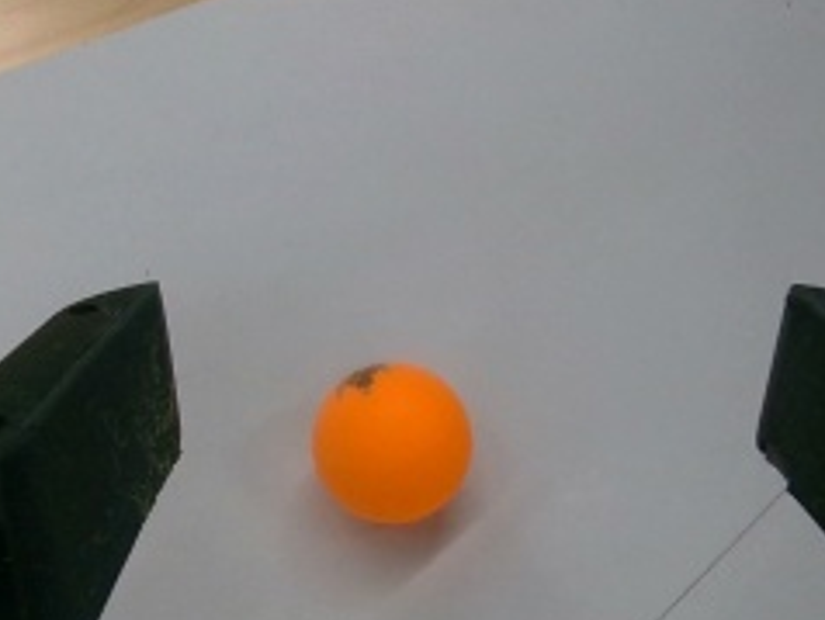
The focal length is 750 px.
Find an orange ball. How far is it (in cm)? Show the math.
Position in the image: (393, 434)
Edge pixels: (313, 443), (469, 443)
Size in pixels = 469 - 313 = 156 px
Real size ≈ 3.7 cm
Depth = focal length · real size / size in pixels = 750 · 3.7 / 156 = 17.8 cm
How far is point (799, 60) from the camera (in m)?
0.338
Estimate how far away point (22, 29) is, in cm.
33.9
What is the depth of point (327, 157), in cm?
27.4
